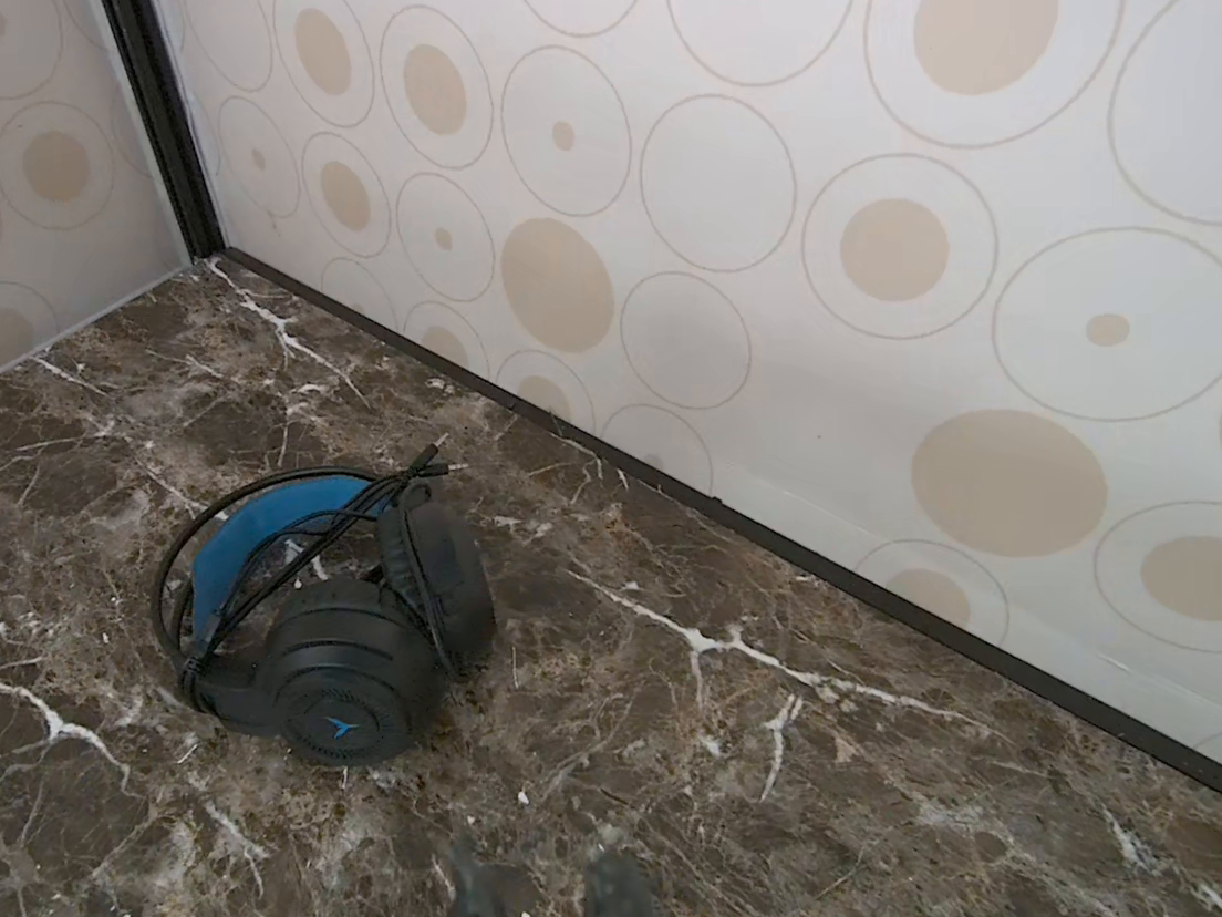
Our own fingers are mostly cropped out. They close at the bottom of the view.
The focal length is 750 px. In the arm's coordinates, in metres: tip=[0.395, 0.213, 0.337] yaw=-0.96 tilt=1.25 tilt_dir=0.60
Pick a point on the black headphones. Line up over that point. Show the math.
Black headphones: at (368, 645)
Where the gripper would land: below the image
Offset right in the image ≈ -0.079 m
Offset up in the image ≈ 0.177 m
Image right, in the arm's axes = (cos(yaw), sin(yaw)) = (cos(-0.96), sin(-0.96)) = (0.574, -0.819)
Image up, in the arm's axes = (-sin(yaw), cos(yaw)) = (0.819, 0.574)
Move = offset right × image right + offset up × image up = -0.079 × (0.574, -0.819) + 0.177 × (0.819, 0.574) = (0.100, 0.166) m
Target = tip + move = (0.395, 0.213) + (0.100, 0.166) = (0.495, 0.379) m
Distance to move = √(0.100² + 0.166²) = 0.194 m
Already lined up (within 0.02 m)? 0.194 ≥ 0.02, so no
